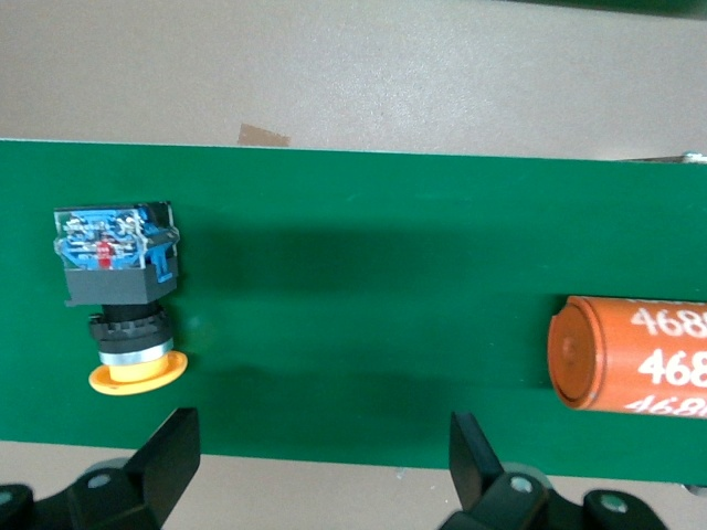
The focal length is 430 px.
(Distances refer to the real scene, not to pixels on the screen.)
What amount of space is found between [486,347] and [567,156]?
0.12 metres

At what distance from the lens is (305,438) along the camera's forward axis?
0.20m

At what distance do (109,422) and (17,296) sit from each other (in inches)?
2.85

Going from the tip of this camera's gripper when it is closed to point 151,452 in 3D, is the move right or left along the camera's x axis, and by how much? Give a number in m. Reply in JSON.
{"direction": "left", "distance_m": 0.047}

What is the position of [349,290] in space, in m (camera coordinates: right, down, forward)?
(-0.003, 0.011, 0.187)

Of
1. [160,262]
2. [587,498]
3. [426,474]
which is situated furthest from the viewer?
[426,474]

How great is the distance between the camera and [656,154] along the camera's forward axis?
237mm

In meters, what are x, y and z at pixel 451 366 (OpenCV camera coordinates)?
(0.043, 0.045, 0.193)

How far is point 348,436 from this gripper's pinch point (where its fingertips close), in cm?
4.4

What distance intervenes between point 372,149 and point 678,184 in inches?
5.70

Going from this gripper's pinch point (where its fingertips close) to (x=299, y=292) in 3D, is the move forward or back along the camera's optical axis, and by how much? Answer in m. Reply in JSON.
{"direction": "forward", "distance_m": 0.024}

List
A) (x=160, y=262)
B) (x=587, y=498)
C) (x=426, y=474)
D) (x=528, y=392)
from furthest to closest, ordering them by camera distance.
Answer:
(x=426, y=474) > (x=528, y=392) > (x=160, y=262) > (x=587, y=498)

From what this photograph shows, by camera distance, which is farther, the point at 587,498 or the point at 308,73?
the point at 308,73

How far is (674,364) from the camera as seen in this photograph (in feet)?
0.50

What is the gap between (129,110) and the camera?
0.24 metres

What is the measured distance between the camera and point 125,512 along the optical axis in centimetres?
9.0

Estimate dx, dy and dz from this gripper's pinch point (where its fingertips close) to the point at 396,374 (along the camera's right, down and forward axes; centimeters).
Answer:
(2.9, -1.1, 3.1)

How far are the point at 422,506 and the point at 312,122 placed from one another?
0.864ft

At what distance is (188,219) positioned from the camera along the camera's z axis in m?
0.18

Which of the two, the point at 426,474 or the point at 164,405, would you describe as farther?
the point at 426,474

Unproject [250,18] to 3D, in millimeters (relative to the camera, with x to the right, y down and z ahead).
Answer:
(-58, -136, 231)

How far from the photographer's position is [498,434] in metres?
0.20

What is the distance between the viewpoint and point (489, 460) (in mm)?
116

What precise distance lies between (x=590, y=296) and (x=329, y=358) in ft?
0.39

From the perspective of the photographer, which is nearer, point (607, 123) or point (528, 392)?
point (528, 392)

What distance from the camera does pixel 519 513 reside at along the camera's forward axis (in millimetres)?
94

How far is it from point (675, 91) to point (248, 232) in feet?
0.78
